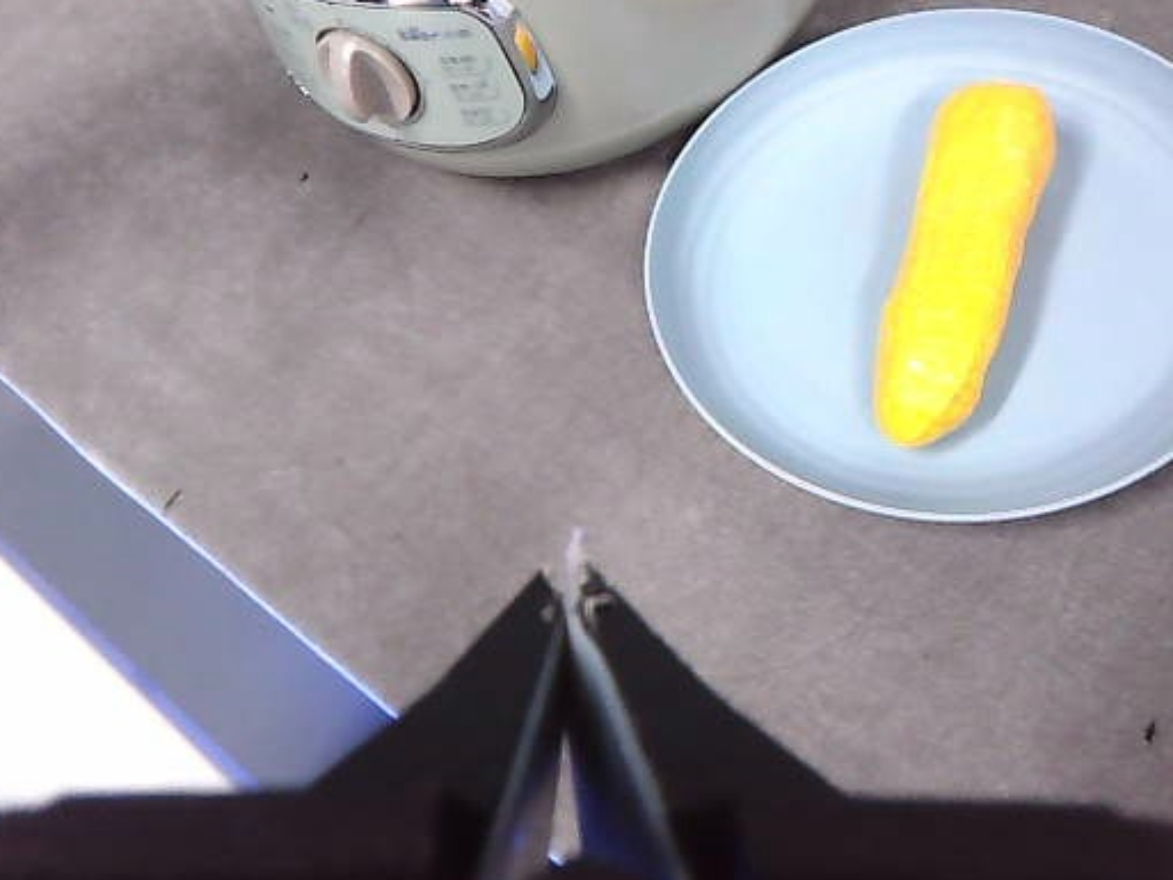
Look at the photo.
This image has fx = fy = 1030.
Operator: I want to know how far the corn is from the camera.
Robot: About 32.5cm
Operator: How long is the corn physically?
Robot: About 12.7cm
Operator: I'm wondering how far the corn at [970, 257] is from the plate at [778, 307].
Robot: About 6.9cm
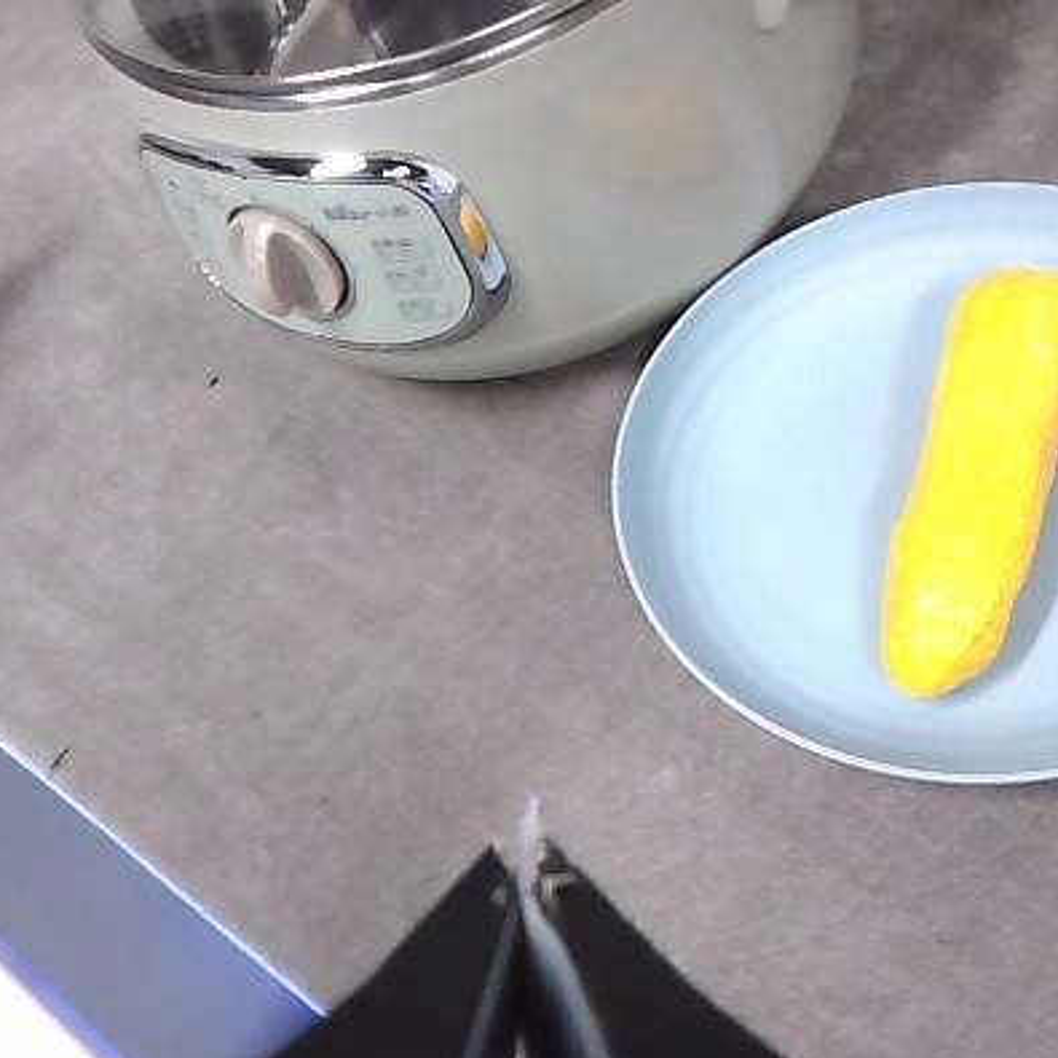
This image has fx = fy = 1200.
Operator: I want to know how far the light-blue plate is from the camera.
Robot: About 37.5cm
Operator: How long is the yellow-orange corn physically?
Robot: About 12.9cm
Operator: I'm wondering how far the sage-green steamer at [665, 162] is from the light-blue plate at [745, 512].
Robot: About 10.5cm
